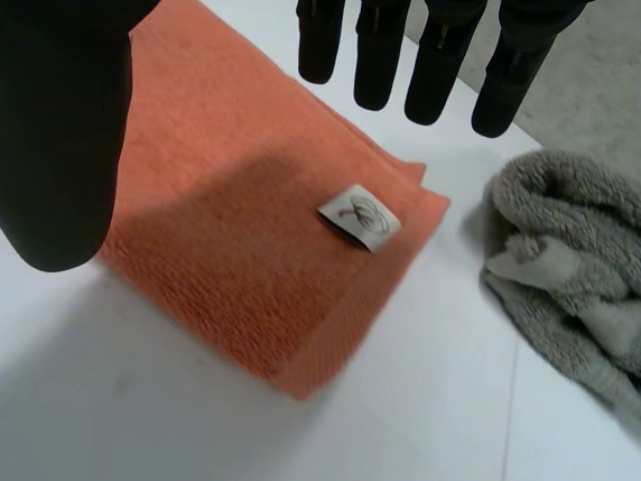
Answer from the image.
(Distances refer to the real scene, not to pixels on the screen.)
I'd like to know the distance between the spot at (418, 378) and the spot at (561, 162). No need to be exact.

139 millimetres.

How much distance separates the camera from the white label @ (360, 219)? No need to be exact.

242 millimetres.

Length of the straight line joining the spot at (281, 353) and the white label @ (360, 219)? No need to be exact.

101 millimetres.

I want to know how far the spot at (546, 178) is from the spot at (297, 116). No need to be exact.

147 millimetres.

